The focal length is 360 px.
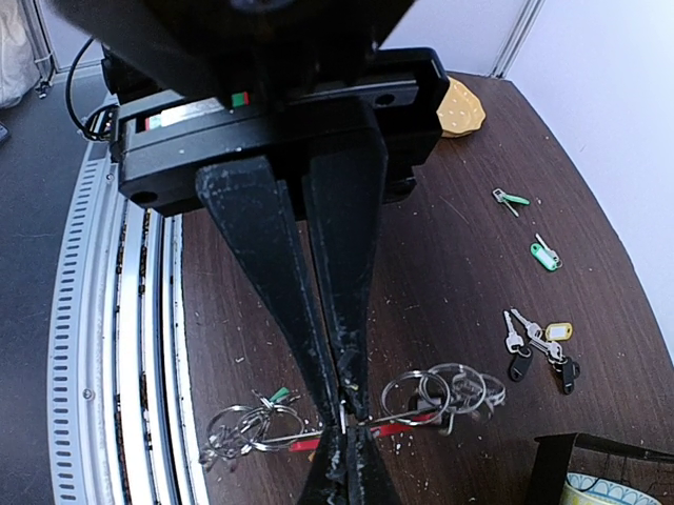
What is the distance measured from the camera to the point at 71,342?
0.289 meters

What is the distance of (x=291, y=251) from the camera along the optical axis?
0.086 metres

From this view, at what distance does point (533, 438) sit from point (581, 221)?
0.379m

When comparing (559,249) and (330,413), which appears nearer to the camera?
(330,413)

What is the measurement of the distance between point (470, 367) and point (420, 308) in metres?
0.086

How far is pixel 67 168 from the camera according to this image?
1.288 feet

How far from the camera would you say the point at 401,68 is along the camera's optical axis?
0.311ft

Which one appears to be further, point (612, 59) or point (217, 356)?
point (612, 59)

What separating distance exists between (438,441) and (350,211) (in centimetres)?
31.6

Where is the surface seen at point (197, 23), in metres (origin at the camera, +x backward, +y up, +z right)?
(-0.034, 0.027, -0.017)

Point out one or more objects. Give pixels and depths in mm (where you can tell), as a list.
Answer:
- keyring (396, 416)
- green tag (544, 257): 452 mm
- yellow tag (559, 331): 392 mm
- green-headed key (510, 199): 495 mm

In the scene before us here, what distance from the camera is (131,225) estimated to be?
37.3cm

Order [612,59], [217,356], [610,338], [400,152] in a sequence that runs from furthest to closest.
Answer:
[612,59] → [610,338] → [217,356] → [400,152]

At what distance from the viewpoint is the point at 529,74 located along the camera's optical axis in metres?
0.677

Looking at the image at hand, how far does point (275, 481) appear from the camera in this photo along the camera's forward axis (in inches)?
10.67

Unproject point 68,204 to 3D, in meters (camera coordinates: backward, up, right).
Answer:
(-0.366, 0.058, -0.351)

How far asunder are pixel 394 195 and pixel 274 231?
7.2 centimetres

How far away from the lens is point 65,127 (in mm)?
429
